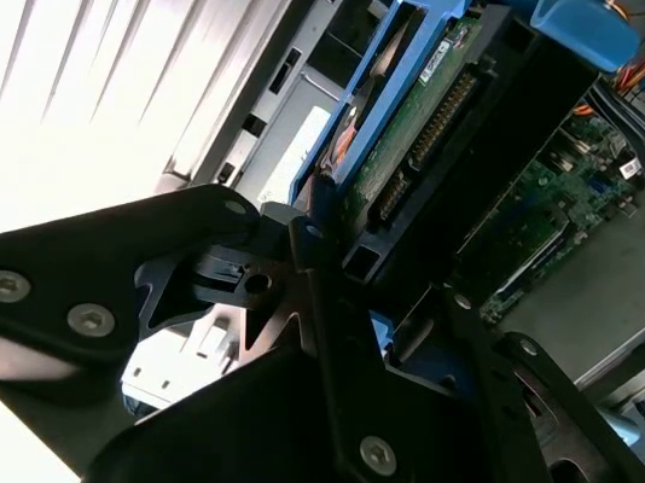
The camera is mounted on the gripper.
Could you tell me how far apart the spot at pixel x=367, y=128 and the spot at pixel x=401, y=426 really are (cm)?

10 centimetres

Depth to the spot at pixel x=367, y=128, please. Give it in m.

0.15 metres

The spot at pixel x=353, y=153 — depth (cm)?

15 centimetres

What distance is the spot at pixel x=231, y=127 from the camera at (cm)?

28 centimetres

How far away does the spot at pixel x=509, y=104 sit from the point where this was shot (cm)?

10 centimetres

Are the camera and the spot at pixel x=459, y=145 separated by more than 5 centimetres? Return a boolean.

true

